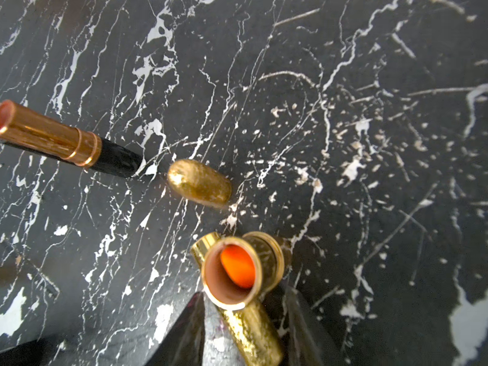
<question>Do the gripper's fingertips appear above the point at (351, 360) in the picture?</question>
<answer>yes</answer>
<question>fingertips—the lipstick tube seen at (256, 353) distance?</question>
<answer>about 19 mm</answer>
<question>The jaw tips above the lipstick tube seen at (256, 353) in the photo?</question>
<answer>yes</answer>
